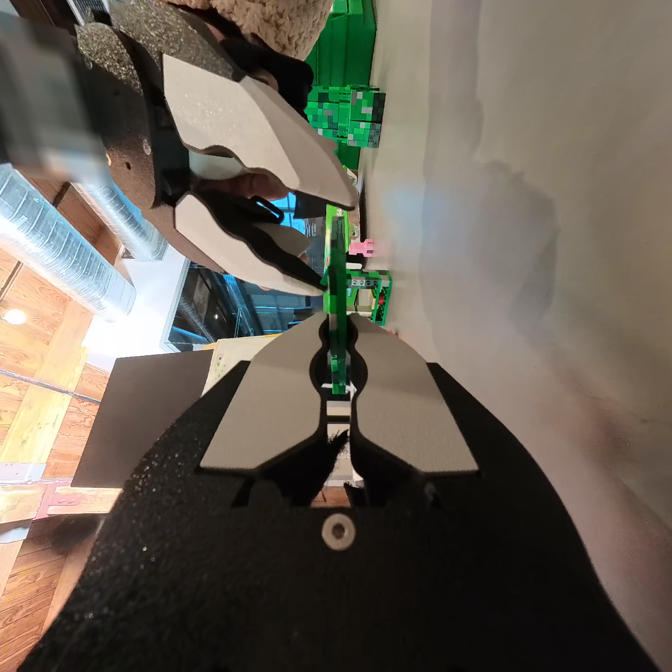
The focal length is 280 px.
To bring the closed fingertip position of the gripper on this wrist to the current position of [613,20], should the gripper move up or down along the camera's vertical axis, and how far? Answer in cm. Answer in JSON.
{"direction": "up", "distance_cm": 8.4}

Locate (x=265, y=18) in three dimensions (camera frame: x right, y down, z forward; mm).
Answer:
(-43, -194, 172)

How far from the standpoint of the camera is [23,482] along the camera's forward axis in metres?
2.215

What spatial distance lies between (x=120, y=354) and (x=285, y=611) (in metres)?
3.563

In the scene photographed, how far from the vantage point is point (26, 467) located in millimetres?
2310

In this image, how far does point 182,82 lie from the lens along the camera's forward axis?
10.7cm

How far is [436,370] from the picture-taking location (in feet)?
0.300

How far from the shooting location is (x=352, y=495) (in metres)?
0.425

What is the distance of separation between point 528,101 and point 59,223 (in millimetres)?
3047

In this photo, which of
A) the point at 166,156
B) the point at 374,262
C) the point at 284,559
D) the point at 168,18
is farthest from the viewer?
the point at 374,262

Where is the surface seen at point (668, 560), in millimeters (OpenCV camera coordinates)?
(78, 53, 66)

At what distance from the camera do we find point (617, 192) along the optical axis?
0.263 ft

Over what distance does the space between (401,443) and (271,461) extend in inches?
1.23

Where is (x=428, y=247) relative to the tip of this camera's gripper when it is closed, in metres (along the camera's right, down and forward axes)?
(0.073, -0.061, 0.078)

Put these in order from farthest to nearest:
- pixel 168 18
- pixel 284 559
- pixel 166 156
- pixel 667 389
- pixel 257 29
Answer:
pixel 257 29 > pixel 166 156 > pixel 168 18 > pixel 667 389 > pixel 284 559

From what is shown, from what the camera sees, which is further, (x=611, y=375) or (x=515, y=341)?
(x=515, y=341)

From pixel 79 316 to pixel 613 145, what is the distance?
3904 mm

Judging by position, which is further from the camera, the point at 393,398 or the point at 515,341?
the point at 515,341

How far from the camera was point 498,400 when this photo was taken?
5.11 inches

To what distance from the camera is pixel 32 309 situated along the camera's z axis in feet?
8.491

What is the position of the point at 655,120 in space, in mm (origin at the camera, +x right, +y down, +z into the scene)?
(81, -55, 72)

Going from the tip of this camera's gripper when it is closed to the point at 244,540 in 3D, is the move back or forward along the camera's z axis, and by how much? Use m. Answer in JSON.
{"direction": "back", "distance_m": 0.096}

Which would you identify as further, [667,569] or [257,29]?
[257,29]

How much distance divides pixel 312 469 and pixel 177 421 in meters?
0.037

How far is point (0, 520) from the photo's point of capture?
1.853 m

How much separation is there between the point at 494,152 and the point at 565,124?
4.3cm

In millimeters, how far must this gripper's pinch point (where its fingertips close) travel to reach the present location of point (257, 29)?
186
